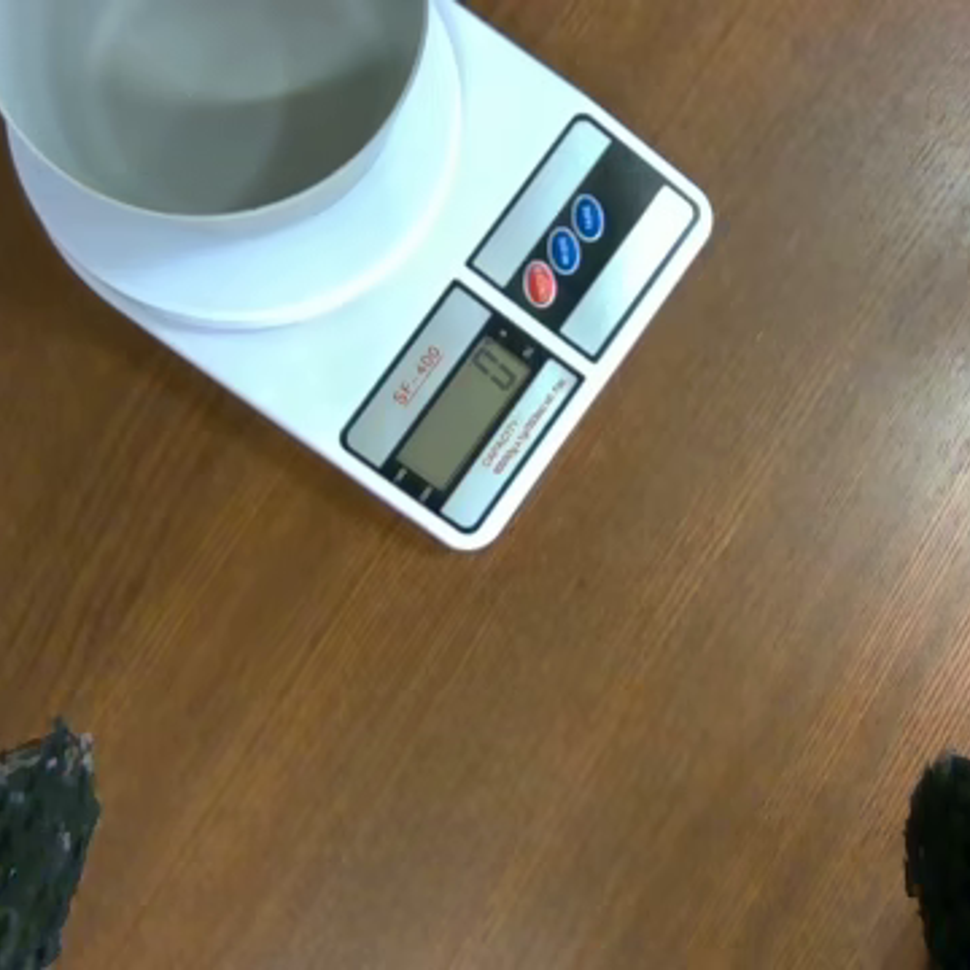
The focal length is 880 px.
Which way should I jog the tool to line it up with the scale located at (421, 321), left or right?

left

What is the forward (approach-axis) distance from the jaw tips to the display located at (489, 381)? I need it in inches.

8.4 in

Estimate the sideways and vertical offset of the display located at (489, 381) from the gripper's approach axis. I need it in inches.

left 0.3 in, down 1.1 in

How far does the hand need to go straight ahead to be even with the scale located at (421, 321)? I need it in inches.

8.5 in

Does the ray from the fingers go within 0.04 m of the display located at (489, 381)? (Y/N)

Y

